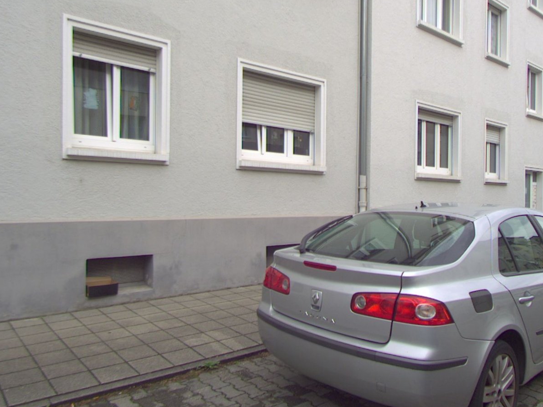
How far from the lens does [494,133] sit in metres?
11.6

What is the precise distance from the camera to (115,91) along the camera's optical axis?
5.94 meters

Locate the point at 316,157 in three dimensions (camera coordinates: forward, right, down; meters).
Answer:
(8.00, 0.81, -0.78)

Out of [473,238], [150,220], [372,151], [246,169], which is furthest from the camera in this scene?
[372,151]

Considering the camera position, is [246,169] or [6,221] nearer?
[6,221]

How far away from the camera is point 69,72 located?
541 centimetres

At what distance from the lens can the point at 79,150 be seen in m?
5.41

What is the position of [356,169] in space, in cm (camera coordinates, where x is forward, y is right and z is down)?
(845, 161, -63)

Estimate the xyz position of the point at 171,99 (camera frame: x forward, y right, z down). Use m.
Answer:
(6.16, -1.35, -1.34)

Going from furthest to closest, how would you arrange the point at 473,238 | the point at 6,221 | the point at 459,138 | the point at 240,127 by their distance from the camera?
the point at 459,138, the point at 240,127, the point at 6,221, the point at 473,238

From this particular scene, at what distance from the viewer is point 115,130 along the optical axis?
19.5 ft

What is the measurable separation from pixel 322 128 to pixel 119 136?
3438 millimetres

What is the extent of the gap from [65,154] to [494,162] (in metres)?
10.8

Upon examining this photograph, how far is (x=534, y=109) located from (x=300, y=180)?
9943 mm

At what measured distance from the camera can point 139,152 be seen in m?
5.85

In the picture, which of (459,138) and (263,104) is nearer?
(263,104)

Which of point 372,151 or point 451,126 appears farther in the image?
point 451,126

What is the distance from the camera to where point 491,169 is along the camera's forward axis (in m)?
11.8

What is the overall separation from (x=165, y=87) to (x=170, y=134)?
0.61 metres

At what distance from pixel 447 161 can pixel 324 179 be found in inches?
164

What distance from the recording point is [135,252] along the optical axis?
19.0 ft

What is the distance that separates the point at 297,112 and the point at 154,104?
2538 millimetres

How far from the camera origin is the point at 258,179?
7.07 meters
